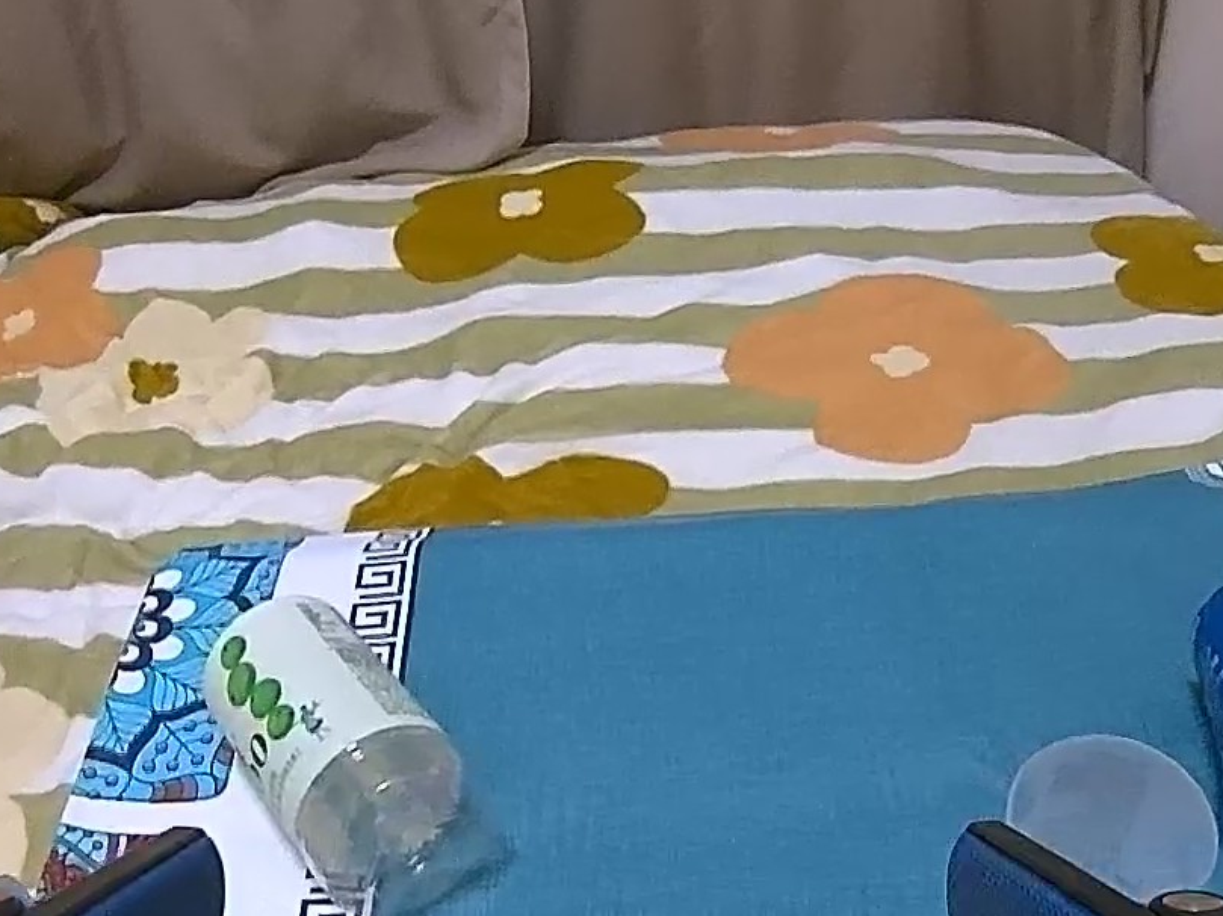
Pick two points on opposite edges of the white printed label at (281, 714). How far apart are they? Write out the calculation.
Actual span ≈ 5.7 cm
Endpoints: (235, 753), (364, 645)
Span in pixels = √((364 − 235)² + (753 − 645)²) = 168 px
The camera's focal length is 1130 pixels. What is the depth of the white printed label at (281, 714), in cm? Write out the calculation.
Depth = focal length × actual span ÷ span in pixels = 1130 × 5.7 ÷ 168 = 38.3 cm
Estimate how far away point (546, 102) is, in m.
1.424
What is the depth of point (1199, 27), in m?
1.187
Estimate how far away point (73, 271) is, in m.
1.177
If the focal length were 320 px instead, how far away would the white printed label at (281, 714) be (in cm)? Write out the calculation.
Depth = focal length × actual span ÷ span in pixels = 320 × 5.7 ÷ 168 = 10.9 cm
